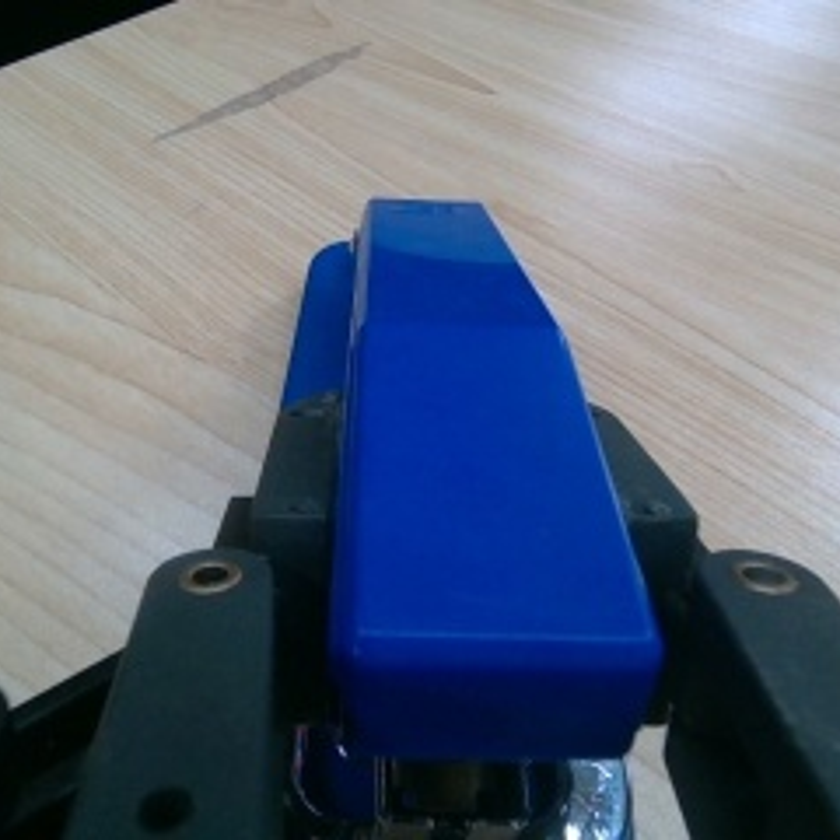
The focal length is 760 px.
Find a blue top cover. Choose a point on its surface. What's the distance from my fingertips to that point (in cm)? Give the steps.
Where the fingertips would meet: pixel (439, 463), depth ≈ 11.2 cm
Blue top cover: pixel (491, 621), depth ≈ 6.3 cm
Ahead = object depth - fingertip depth = 6.3 - 11.2 = -4.9 cm
Right of the fingertips ≈ 0.0 cm
Down from the fingertips ≈ 1.0 cm
Distance = sqrt(ahead^2 + right^2 + down^2) = sqrt((-4.9)^2 + 0.0^2 + 1.0^2) = 5.0 cm
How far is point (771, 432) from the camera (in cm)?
16.1
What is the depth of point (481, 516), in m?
0.073
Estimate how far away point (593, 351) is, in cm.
17.4
